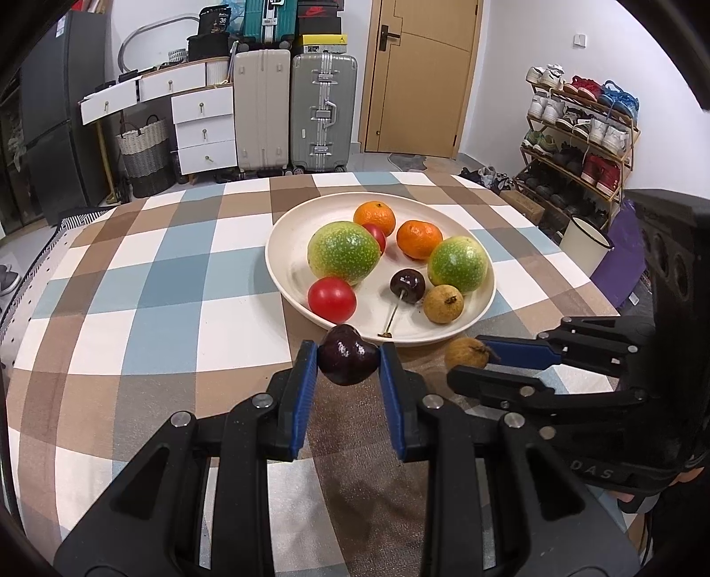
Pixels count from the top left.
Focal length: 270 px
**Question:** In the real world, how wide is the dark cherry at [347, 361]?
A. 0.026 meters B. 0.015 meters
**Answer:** A

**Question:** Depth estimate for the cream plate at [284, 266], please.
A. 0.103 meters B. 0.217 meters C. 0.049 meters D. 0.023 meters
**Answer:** B

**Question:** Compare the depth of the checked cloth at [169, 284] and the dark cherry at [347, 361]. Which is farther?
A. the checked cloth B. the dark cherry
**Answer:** A

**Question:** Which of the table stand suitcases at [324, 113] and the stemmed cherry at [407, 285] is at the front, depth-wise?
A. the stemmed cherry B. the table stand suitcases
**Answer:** A

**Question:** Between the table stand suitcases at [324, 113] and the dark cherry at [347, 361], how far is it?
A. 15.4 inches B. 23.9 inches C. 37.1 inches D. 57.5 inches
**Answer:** D

